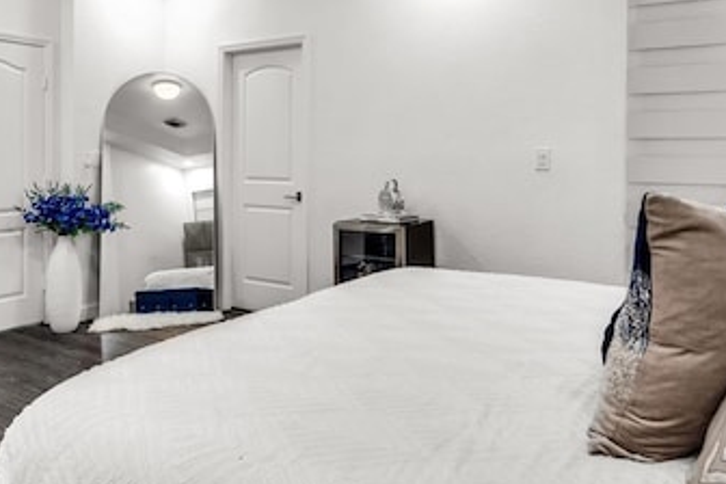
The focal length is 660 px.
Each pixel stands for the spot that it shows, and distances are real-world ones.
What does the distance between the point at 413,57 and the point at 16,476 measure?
124 inches

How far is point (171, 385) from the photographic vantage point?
4.43 feet

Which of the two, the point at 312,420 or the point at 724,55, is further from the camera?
the point at 724,55

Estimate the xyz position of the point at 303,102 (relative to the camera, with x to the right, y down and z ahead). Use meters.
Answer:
(-0.41, -0.94, 4.32)

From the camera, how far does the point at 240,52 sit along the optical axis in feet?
15.0

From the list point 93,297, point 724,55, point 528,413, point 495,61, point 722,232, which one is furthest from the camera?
point 93,297

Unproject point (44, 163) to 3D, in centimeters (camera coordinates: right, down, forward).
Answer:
(-221, -55, 437)

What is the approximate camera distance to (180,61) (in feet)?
15.8

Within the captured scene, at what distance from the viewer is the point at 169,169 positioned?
465 cm

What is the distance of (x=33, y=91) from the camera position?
424 cm

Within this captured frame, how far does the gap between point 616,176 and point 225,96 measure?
2.71 meters

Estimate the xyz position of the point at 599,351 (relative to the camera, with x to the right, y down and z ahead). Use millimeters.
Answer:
(563, 253, 1677)

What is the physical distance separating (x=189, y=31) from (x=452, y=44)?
2.14 metres

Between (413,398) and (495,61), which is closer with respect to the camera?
(413,398)

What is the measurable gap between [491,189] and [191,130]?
224 centimetres

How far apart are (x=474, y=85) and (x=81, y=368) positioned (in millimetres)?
2686

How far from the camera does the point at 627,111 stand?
328 cm

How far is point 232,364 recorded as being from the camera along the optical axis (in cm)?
151

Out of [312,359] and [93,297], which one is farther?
[93,297]

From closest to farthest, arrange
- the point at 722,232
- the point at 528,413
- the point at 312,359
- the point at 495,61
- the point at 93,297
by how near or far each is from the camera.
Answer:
the point at 722,232
the point at 528,413
the point at 312,359
the point at 495,61
the point at 93,297

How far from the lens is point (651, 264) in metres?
1.13

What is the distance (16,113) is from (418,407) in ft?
12.8

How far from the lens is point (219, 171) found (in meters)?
4.70
